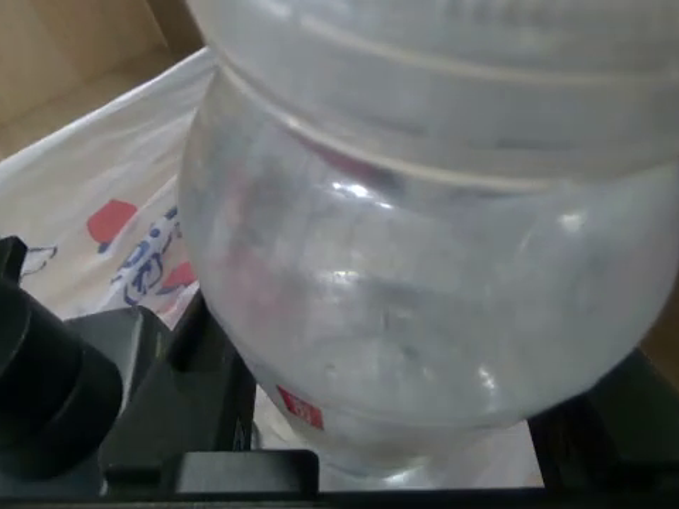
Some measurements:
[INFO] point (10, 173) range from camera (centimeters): 19.3
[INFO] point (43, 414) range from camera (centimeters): 9.8
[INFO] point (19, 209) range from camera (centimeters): 19.9
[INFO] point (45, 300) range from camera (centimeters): 21.5
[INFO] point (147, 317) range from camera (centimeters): 13.0
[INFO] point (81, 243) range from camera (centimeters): 22.1
